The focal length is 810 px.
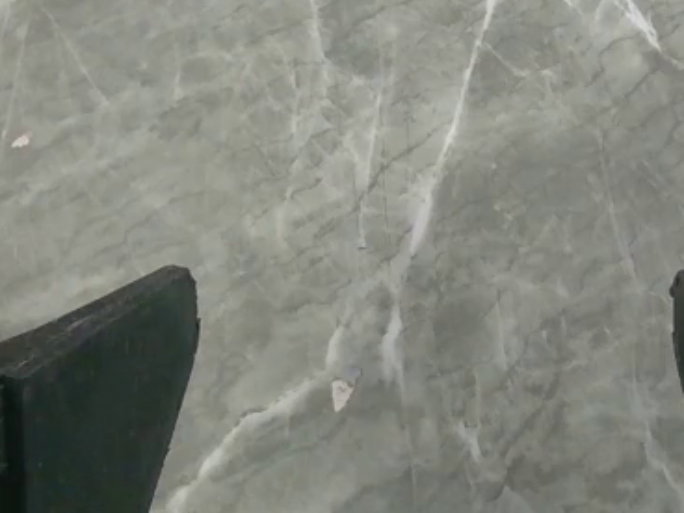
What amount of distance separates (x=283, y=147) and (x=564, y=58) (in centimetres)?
9.8

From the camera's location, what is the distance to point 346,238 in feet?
0.792

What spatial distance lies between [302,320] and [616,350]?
87 millimetres

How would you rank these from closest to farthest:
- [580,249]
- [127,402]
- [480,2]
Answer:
[127,402] → [580,249] → [480,2]

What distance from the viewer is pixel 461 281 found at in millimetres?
231

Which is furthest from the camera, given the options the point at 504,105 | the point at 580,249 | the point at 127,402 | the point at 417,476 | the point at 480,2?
the point at 480,2

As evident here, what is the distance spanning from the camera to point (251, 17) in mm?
283

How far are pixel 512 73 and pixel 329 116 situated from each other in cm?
6.2

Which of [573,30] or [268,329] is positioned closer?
[268,329]

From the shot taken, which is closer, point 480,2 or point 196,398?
point 196,398

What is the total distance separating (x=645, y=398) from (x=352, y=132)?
0.392 feet

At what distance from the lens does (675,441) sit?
0.668ft

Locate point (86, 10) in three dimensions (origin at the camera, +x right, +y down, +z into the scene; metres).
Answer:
(-0.089, -0.087, 0.293)

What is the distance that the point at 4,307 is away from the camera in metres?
0.246

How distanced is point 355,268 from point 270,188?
0.039 m

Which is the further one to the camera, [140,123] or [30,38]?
[30,38]

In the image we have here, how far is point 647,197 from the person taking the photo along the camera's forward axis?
0.234m

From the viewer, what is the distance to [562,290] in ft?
0.739

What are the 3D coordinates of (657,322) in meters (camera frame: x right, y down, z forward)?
(0.088, 0.019, 0.217)

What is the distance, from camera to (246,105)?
0.267m

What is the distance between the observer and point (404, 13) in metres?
0.276

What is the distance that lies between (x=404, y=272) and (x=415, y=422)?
0.142 ft

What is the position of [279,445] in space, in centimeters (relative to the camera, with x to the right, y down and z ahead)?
(-1.5, 4.8, 21.8)
